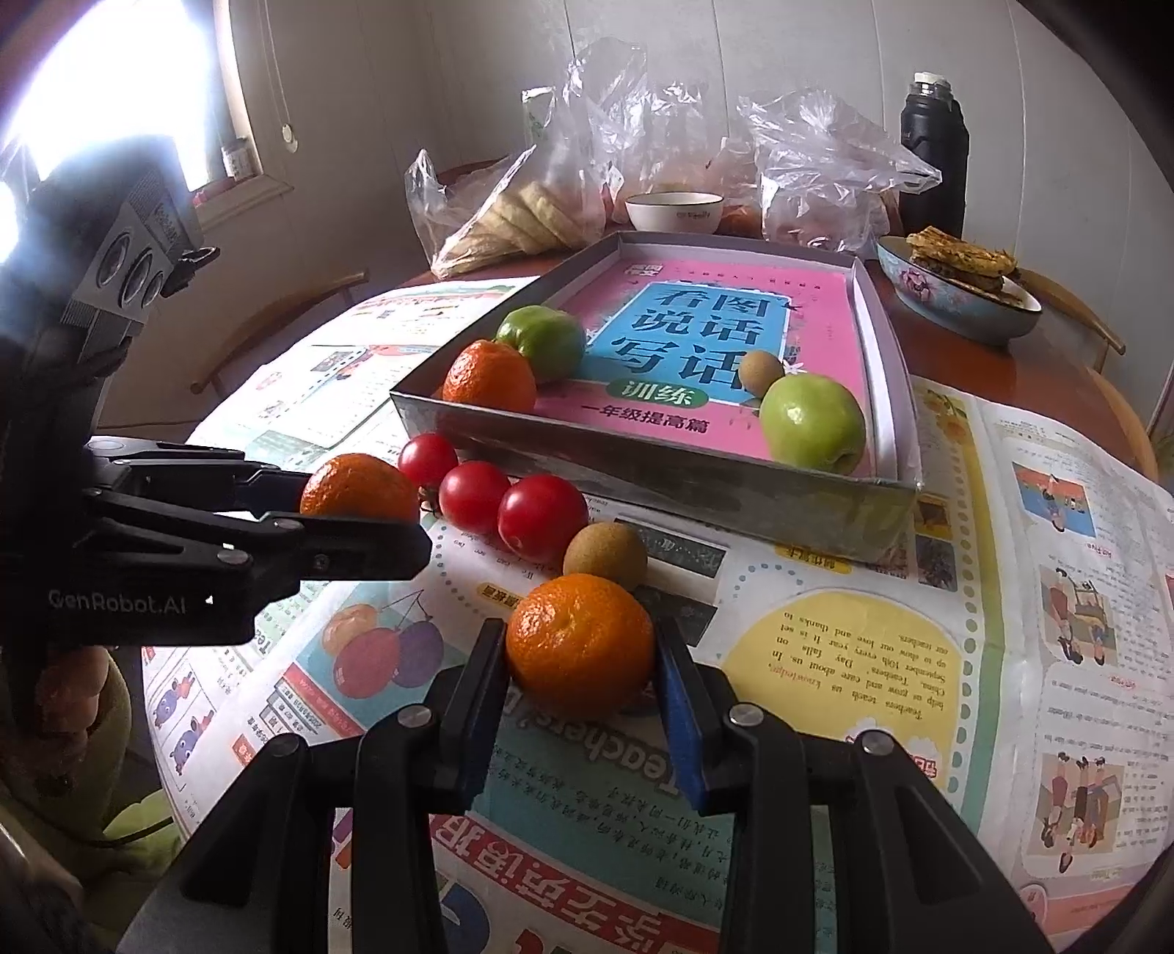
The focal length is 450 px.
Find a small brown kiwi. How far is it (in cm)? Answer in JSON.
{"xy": [760, 369], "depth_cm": 19.1}
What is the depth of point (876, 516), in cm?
12.4
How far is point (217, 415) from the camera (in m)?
0.343
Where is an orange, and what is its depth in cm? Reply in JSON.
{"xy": [580, 643], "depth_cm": 9.9}
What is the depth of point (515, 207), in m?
0.429
